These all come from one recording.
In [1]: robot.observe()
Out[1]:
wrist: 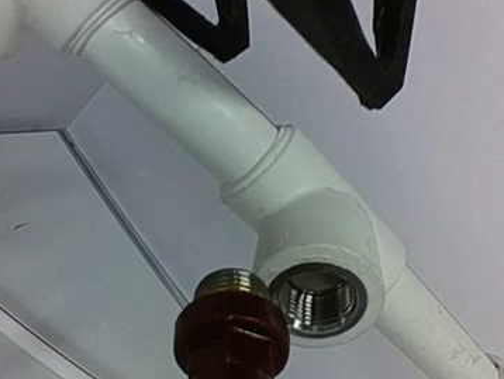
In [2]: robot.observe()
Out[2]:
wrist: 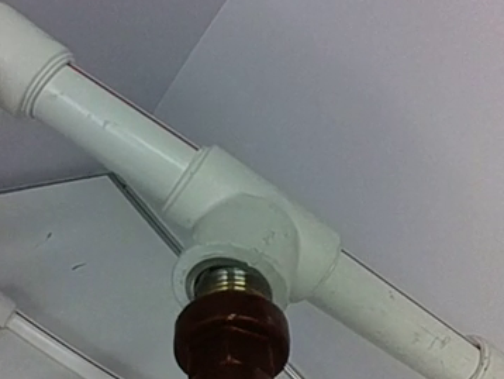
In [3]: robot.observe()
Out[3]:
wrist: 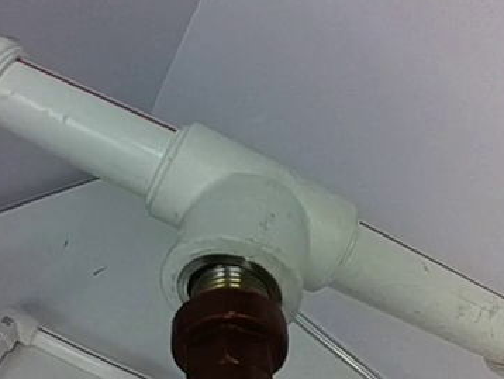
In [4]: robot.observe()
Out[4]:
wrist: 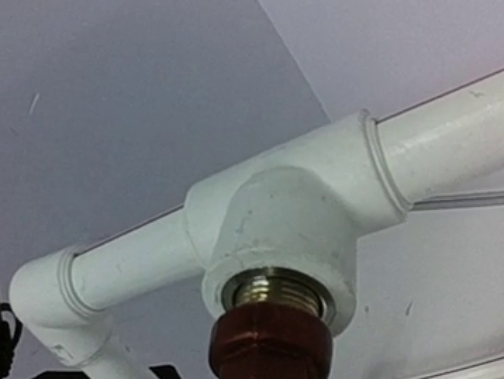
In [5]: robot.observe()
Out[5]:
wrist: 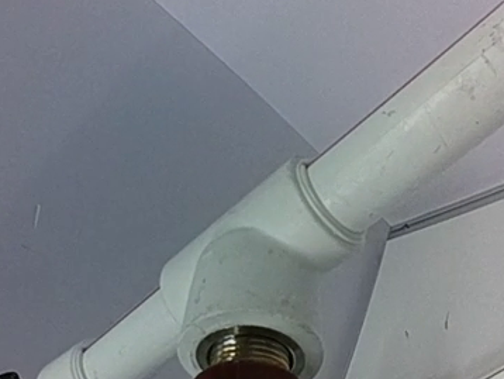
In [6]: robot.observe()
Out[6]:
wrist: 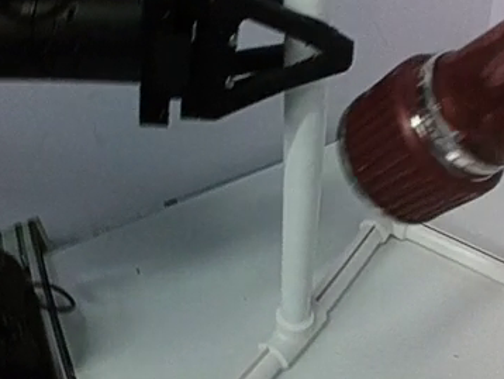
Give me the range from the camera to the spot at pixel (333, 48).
The depth is 231 mm.

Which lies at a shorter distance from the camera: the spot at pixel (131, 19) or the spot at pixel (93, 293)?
That would be the spot at pixel (131, 19).

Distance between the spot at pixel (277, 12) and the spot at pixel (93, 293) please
Estimated: 398 mm.

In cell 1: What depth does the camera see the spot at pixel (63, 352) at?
485 mm from the camera.

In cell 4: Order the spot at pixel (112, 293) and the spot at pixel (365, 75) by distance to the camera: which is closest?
The spot at pixel (112, 293), by the look of it.

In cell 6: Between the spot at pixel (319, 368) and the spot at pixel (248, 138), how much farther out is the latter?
About 202 mm.

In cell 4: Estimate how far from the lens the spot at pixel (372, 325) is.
The depth is 594 mm.

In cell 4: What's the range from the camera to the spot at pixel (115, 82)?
That's 528 mm.

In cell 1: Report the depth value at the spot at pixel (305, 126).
Close to 671 mm.

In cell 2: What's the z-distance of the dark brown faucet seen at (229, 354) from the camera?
Roughly 97 mm from the viewpoint.

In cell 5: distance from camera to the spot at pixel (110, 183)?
It's roughly 550 mm from the lens.

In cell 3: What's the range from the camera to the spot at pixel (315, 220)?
Looks like 148 mm.

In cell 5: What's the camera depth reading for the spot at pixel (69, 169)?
Somewhere near 524 mm.

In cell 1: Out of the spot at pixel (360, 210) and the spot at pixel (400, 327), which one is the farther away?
The spot at pixel (400, 327) is farther.

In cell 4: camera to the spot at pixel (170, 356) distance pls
Looks like 547 mm.

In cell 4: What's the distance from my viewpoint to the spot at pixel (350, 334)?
It's about 604 mm away.

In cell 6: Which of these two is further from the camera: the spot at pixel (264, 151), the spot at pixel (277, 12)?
The spot at pixel (264, 151) is further away.

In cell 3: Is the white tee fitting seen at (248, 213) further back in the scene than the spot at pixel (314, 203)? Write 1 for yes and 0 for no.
0

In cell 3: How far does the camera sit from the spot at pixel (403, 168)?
Looks like 630 mm.

